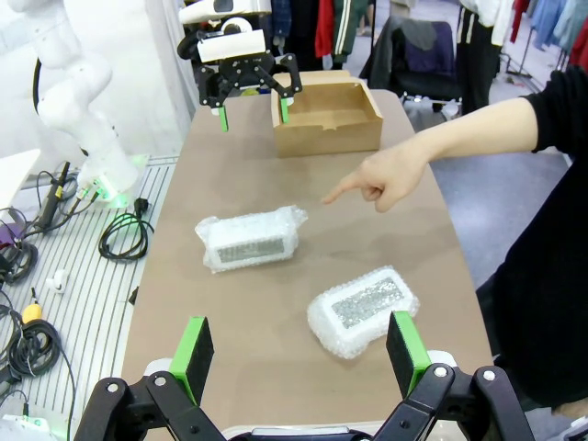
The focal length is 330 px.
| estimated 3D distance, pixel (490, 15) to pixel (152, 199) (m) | 2.06 |
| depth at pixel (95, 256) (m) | 0.78 |
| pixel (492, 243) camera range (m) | 1.62 |
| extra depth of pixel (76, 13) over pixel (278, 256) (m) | 0.69 |
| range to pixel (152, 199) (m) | 0.89 |
